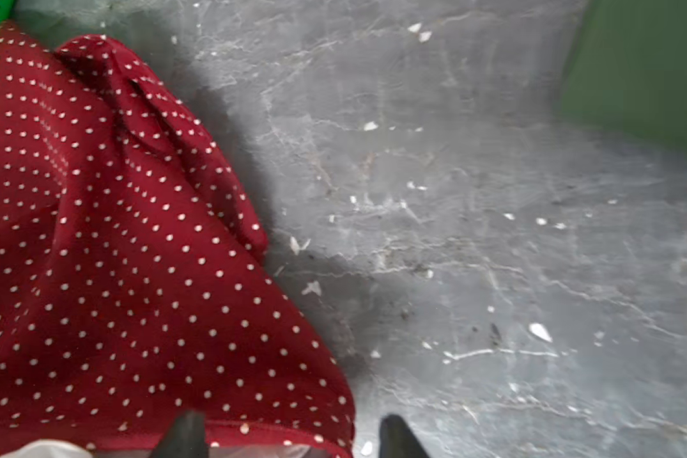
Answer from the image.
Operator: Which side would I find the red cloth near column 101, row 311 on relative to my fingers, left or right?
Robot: left
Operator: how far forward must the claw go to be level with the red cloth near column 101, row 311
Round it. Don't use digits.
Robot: twelve centimetres
